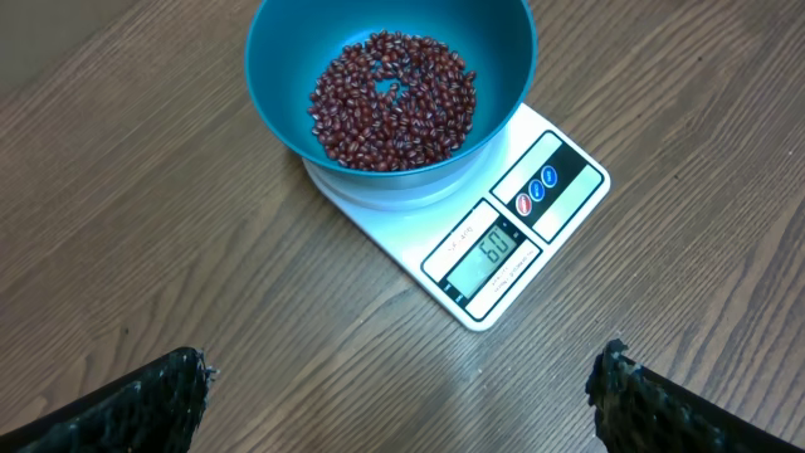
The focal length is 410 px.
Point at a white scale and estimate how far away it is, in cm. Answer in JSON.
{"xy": [473, 228], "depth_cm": 28.1}
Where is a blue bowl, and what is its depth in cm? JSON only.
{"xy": [303, 29], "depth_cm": 27.8}
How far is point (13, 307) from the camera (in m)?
0.30
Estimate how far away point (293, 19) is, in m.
0.27
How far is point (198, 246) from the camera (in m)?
0.31
